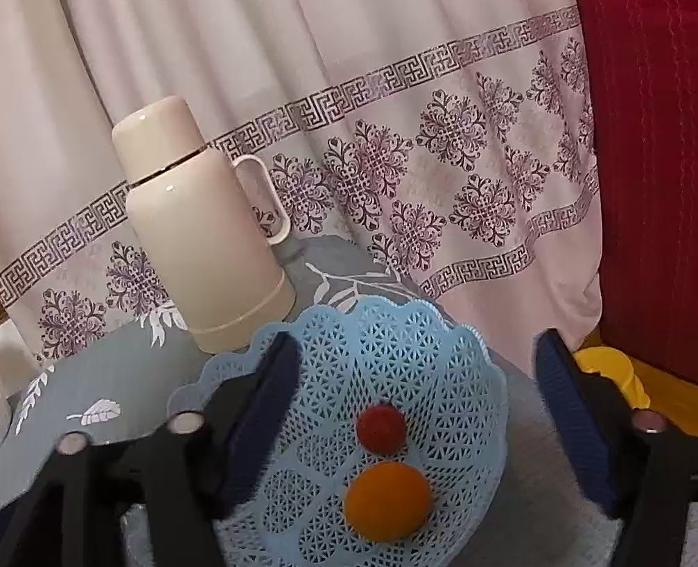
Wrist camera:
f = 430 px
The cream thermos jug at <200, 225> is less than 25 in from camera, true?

yes

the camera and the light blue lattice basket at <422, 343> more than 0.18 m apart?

yes

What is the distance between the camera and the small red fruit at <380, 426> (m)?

It's roughly 0.226 m from the lens.

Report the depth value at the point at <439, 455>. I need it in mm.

Maybe 209 mm.

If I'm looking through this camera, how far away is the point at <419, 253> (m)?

Maybe 0.796 m.

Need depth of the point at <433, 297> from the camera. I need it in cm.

Close to 84.2 cm.

